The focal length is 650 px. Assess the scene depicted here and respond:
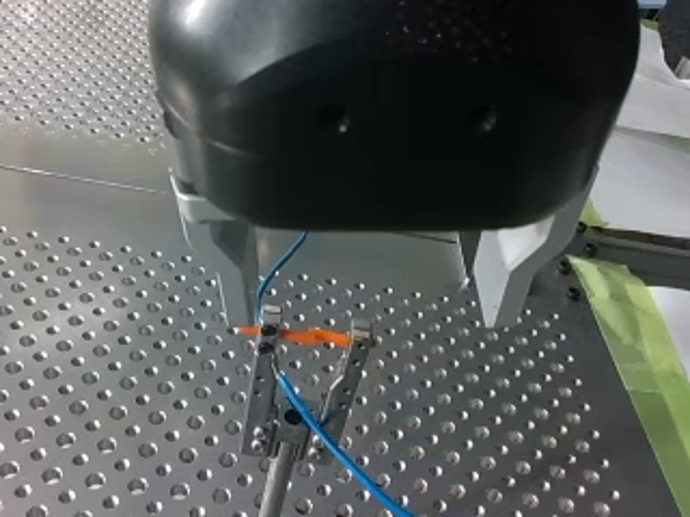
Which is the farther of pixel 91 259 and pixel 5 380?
pixel 91 259

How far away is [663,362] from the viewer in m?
0.451

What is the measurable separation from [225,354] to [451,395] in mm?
137

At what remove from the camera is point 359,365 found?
0.188 m

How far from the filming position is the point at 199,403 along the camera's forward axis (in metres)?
0.351

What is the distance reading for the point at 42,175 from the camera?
18.81 inches

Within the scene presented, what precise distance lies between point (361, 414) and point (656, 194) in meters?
0.422

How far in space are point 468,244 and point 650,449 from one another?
0.607 feet

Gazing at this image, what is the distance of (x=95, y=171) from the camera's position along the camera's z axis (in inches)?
19.42

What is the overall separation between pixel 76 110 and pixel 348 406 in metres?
0.451

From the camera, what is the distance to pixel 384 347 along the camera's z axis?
41.1 centimetres

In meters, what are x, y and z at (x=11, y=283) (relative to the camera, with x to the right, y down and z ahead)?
(-0.201, 0.015, 0.390)

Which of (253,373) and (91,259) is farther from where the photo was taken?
(91,259)

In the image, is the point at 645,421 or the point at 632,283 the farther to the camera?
the point at 632,283

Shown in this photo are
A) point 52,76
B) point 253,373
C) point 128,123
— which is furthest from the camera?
point 52,76

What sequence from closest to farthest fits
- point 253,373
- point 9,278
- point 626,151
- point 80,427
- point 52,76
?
point 253,373
point 80,427
point 9,278
point 52,76
point 626,151

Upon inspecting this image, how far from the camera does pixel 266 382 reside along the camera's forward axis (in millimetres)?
194

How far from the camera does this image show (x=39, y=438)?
12.45 inches

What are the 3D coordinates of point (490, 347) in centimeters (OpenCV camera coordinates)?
(9.5, 5.8, 42.9)

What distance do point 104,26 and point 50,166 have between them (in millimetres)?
268

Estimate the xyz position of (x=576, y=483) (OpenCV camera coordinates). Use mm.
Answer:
(127, 124, 361)

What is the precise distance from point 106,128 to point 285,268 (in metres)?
0.215

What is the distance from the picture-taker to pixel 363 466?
34.1 centimetres
